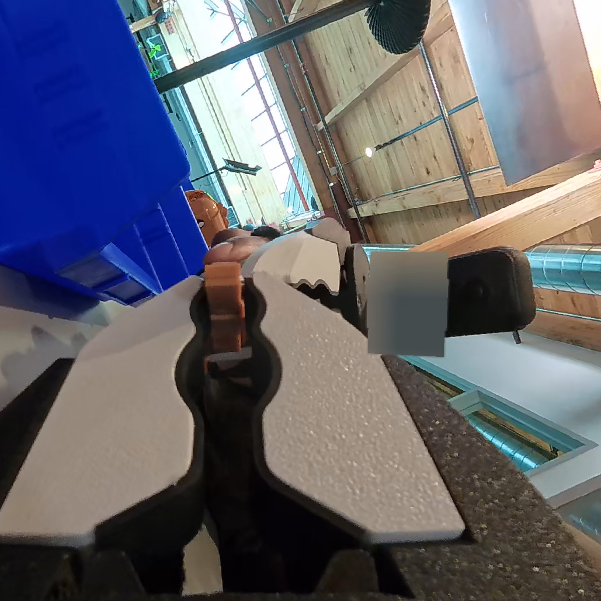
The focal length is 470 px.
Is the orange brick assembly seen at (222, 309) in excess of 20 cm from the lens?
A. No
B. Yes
A.
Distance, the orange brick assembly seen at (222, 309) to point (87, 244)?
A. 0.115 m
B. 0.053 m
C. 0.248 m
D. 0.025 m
A.
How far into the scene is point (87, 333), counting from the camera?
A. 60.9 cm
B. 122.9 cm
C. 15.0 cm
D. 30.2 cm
D.
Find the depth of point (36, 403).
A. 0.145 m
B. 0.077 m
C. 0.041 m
B.
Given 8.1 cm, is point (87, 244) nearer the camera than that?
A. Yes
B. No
B.
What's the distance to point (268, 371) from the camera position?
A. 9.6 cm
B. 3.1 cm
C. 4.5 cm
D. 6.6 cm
A.
